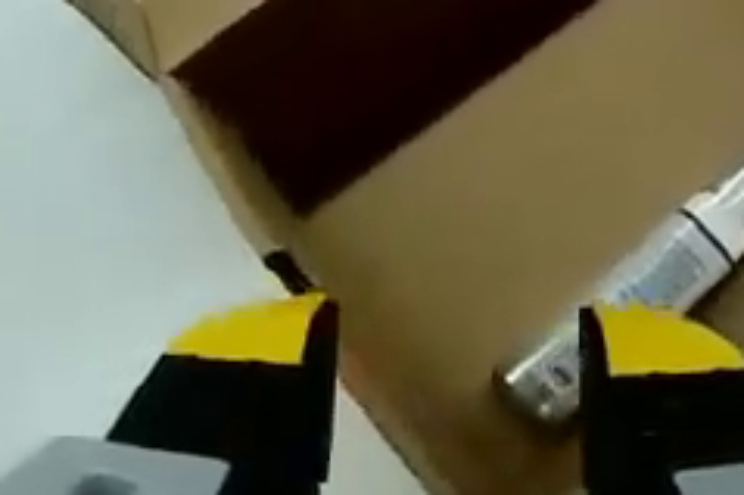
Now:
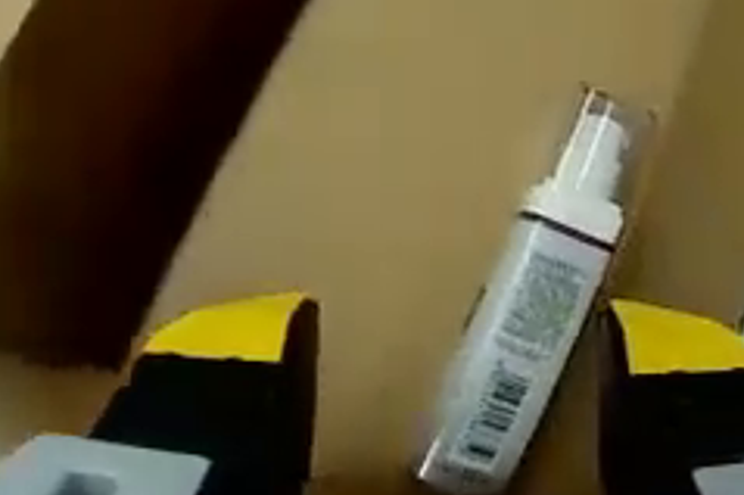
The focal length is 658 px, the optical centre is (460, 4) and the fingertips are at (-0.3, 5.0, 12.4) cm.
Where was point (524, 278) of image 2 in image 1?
[662, 253]
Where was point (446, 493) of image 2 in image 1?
[522, 400]
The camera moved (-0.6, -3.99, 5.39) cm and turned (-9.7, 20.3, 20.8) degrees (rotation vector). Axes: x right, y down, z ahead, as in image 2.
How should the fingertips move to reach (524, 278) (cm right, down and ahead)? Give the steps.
In image 1: (662, 253)
Lens distortion: significant, but it mostly cancels in the depth
Without the rotation = (662, 253) rotated by (9.7, -20.3, -20.8) degrees = (472, 84)
Disparity in y = 84 - 278 = -194 px
Pixels from centre = 84 - 4 = 80 px
Depth = (focal length * move down - pixels from centre * move ahead) / disparity = (658 * (-3.99) - 80 * 5.39) / (-194) = (-2625.42 - 431.2) / (-194) = -3056.62 / (-194) = 15.8 cm
Right of the camera ~ 1.6 cm
Down from the camera ~ 7.0 cm
Offset = (right, down, depth) - fingertips = (1.6, 7.0, 15.8) - (-0.3, 5.0, 12.4) = (1.9, 2.0, 3.4) cm
If I closed now, would that point be between the fingertips? no
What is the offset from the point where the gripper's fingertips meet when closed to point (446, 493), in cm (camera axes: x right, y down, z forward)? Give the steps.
In image 1: (522, 400)
Lens distortion: too large to triangulate
Estimated depth ~ 14.0 cm
Right of the camera ~ -0.4 cm
Down from the camera ~ 13.0 cm
Offset = (right, down, depth) - fingertips = (-0.4, 13.0, 14.0) - (-0.3, 5.0, 12.4) = (-0.1, 8.0, 1.6) cm
If I closed now, would that point be between the fingertips? no
